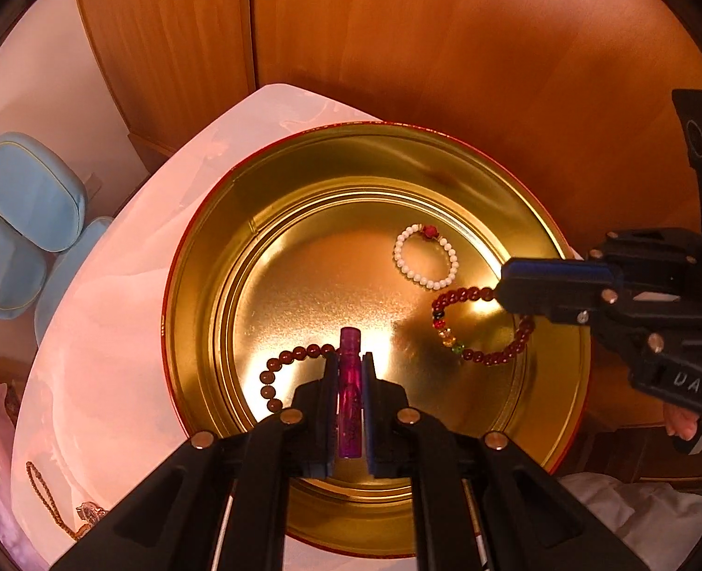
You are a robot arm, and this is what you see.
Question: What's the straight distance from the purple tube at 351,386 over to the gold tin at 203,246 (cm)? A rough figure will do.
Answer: The distance is about 12 centimeters.

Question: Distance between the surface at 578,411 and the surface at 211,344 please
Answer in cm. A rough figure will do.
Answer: Roughly 25 centimeters.

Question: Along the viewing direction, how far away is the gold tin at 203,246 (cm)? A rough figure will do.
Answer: About 15 centimeters.

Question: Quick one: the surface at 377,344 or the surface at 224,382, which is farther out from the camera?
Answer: The farther one is the surface at 377,344.

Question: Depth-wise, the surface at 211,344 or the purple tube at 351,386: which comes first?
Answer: I'd say the purple tube at 351,386.

